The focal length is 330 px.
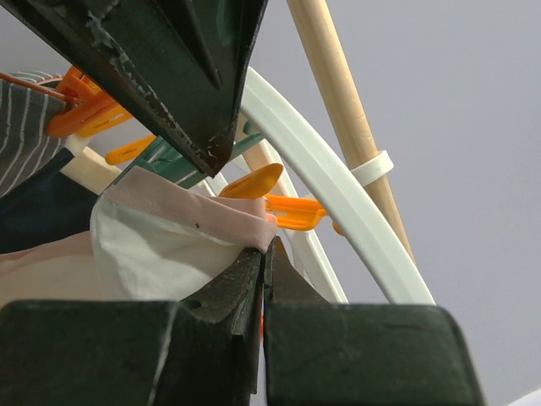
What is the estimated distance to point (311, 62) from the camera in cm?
27.0

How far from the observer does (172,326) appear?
0.112 ft

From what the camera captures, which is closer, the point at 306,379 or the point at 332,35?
the point at 306,379

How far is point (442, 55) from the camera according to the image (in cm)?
43.4

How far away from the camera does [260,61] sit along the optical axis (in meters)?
0.410

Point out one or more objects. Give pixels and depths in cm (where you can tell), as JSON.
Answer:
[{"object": "underwear", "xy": [161, 245], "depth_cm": 14.6}, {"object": "grey striped cloth", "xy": [25, 127], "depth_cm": 16.8}, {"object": "ring", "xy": [338, 194]}]

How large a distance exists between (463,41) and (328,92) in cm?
28.6

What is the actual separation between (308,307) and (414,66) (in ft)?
1.578

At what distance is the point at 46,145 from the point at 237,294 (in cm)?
16.5

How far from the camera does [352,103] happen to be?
0.266 metres

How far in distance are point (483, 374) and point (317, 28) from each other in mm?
656

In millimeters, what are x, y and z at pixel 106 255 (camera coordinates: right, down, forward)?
(-74, 23, 142)

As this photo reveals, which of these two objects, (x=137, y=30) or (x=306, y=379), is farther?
(x=137, y=30)

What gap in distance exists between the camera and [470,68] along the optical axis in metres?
0.439

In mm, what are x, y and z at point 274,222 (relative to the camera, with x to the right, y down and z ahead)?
(-1, 9, 141)

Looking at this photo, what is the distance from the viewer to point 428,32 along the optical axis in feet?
1.398

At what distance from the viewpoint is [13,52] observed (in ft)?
1.225

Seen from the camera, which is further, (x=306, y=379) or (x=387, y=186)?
(x=387, y=186)
